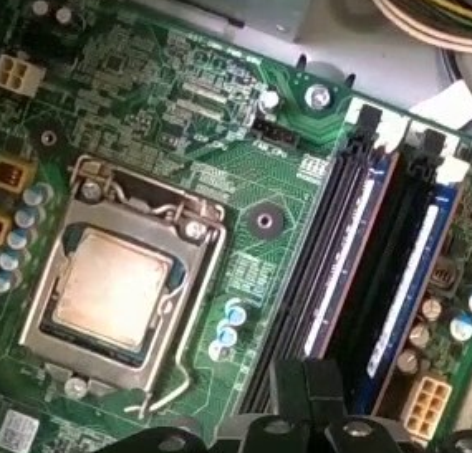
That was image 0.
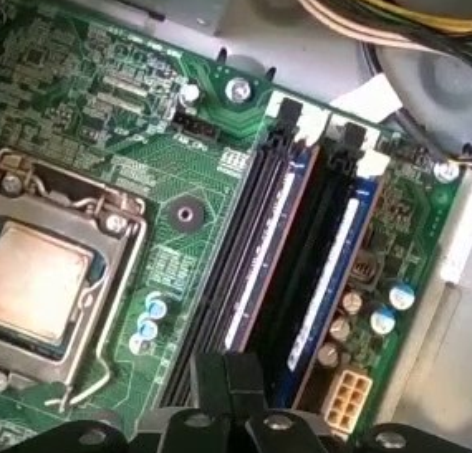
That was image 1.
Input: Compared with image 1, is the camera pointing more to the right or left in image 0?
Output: Left.
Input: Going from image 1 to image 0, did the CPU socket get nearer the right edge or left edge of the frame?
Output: Right edge.
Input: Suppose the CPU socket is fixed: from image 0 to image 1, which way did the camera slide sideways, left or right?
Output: Right.
